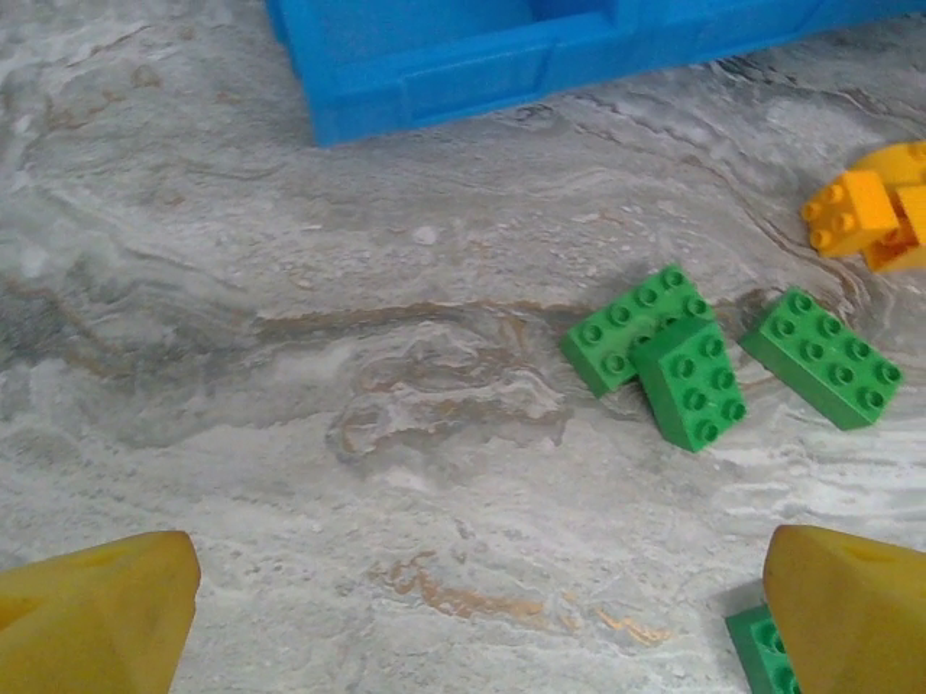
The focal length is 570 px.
Q: In the camera view, which side of the small green plastic lego brick at column 802, row 343, right or left, faces away from the gripper?
A: right
Q: Reading the image line by line, starting at the top like a page of text, which of the orange brick at column 850, row 216 or the small green plastic lego brick at column 802, row 343 comes earlier?
A: the orange brick
